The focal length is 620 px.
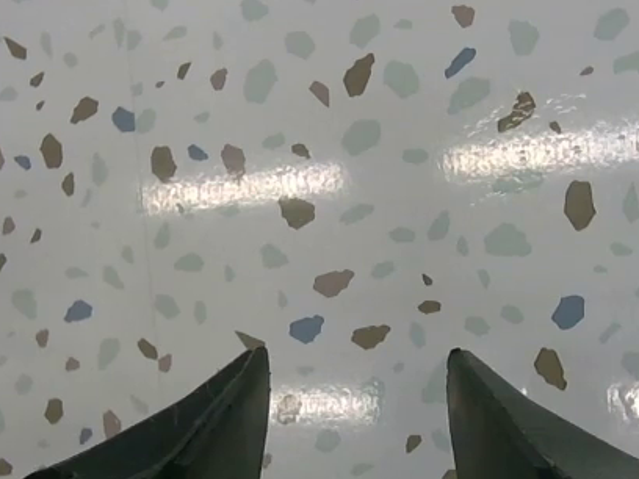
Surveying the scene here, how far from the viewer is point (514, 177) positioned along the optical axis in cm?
26.3

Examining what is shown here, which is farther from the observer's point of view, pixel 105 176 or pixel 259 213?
pixel 105 176

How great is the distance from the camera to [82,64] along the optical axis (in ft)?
1.118

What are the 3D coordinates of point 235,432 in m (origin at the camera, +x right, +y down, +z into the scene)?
(-0.015, 0.034, 0.108)

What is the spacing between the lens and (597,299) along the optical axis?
250mm

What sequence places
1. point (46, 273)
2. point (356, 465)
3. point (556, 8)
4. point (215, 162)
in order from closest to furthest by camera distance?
point (556, 8) < point (356, 465) < point (215, 162) < point (46, 273)

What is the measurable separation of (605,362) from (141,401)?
234mm

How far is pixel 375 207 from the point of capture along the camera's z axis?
285 millimetres

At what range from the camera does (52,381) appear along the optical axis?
0.351 m

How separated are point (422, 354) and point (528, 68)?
0.435ft

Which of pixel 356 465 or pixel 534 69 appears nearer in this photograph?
pixel 534 69

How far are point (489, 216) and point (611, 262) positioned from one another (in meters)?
0.054

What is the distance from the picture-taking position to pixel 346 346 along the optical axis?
0.290 metres

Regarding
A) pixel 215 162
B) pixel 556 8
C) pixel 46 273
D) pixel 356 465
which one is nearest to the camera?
pixel 556 8

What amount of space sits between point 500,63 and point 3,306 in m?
0.299

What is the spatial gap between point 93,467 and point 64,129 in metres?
0.302

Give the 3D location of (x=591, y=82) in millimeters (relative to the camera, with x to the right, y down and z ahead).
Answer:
(112, -65, 252)

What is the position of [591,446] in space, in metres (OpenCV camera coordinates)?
(0.039, 0.029, 0.083)

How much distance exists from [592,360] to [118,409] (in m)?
0.245

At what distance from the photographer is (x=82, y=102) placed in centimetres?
34.1

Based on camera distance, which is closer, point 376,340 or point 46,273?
point 376,340

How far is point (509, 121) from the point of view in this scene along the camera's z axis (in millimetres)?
264

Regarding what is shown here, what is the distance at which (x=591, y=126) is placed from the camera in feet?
0.826
